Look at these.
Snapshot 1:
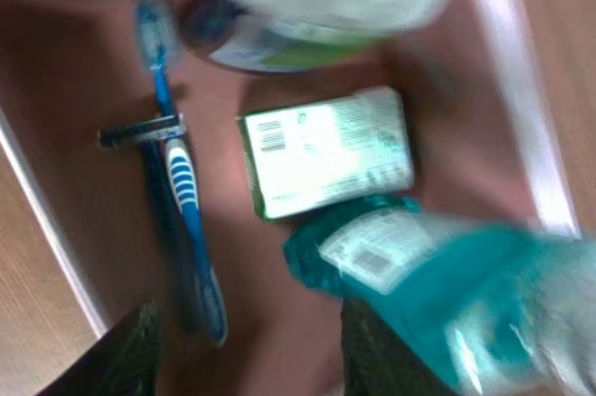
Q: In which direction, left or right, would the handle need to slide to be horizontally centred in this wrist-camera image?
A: right
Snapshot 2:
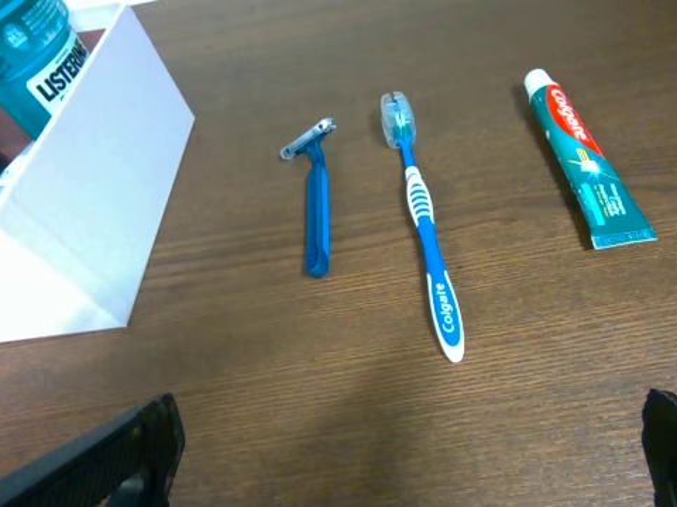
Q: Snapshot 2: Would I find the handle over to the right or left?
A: right
